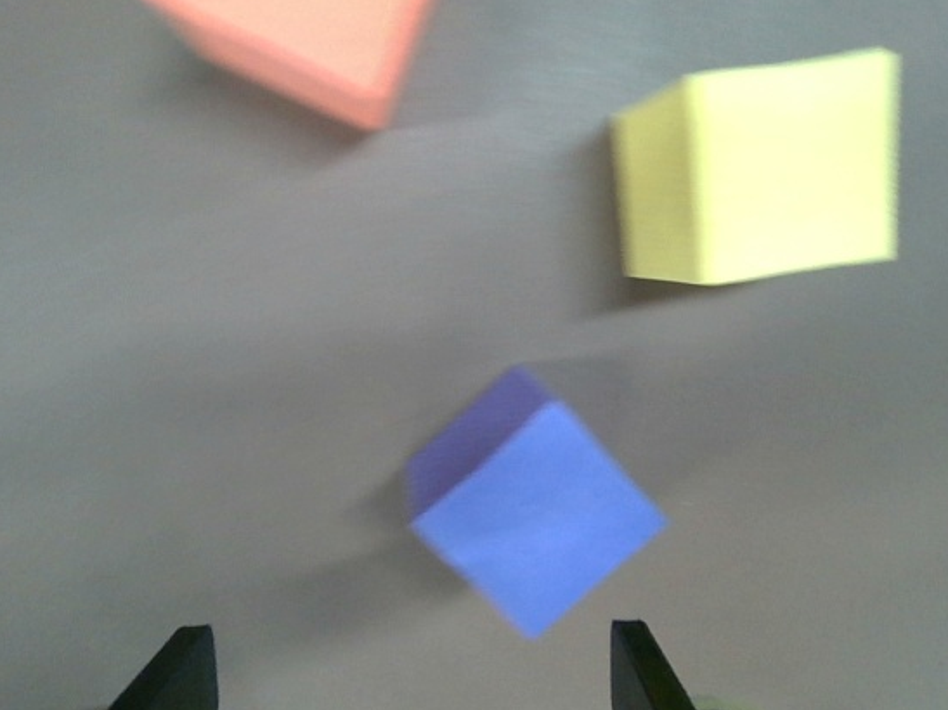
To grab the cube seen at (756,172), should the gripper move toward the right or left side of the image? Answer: right
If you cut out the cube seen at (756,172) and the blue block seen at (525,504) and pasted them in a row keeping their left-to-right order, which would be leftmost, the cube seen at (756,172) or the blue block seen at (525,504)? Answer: the blue block
